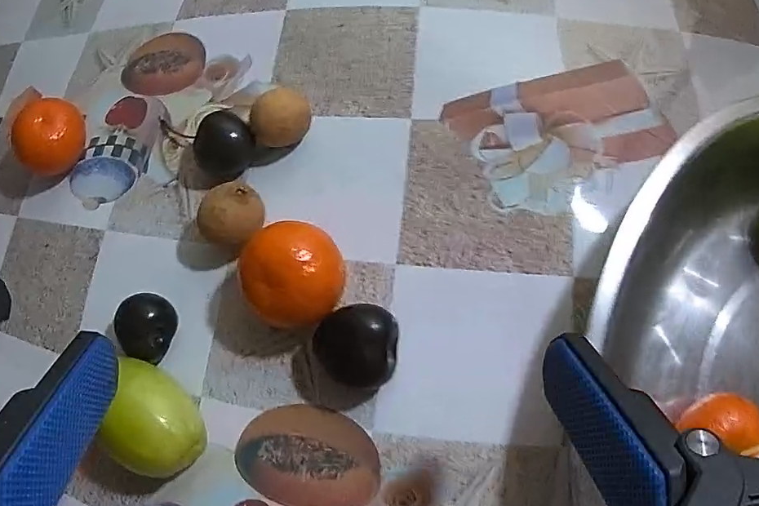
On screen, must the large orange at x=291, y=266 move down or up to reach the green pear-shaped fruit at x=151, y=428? down
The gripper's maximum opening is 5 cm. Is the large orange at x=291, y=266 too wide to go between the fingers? no
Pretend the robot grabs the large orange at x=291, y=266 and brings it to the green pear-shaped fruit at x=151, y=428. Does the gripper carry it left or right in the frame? left
